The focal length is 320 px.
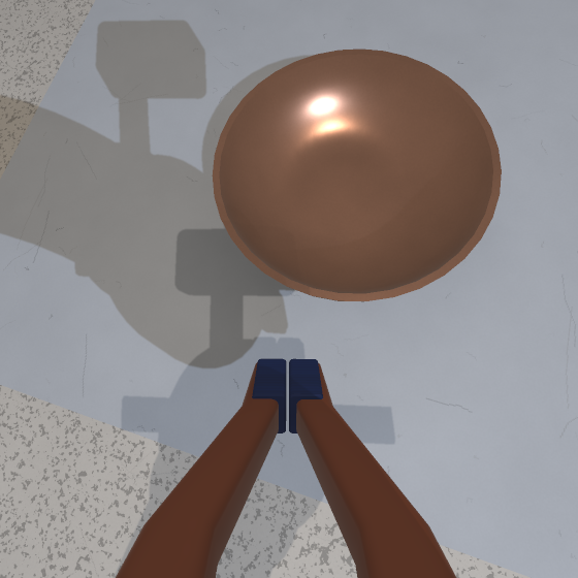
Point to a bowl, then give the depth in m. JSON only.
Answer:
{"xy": [356, 174], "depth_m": 0.159}

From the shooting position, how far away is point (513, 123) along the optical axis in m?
0.163

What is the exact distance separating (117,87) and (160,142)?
5.1 centimetres

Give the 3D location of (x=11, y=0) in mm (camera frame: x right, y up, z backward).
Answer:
(-189, 197, -216)

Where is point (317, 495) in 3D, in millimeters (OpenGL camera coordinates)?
(12, -86, -131)

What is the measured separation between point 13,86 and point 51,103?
3.2 cm

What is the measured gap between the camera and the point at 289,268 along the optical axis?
0.454 ft

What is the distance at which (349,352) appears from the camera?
0.144 metres

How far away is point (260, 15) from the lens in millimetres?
194

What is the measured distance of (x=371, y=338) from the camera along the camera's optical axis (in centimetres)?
14.4

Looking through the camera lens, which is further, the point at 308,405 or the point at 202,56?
the point at 202,56

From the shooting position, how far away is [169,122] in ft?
0.594

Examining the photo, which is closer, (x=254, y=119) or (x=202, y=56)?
(x=254, y=119)

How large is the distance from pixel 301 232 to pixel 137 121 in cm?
12.0

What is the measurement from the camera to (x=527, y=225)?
150 mm

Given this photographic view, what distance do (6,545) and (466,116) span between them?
27.1cm

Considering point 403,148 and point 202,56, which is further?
point 202,56

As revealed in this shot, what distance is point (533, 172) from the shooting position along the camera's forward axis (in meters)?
0.156
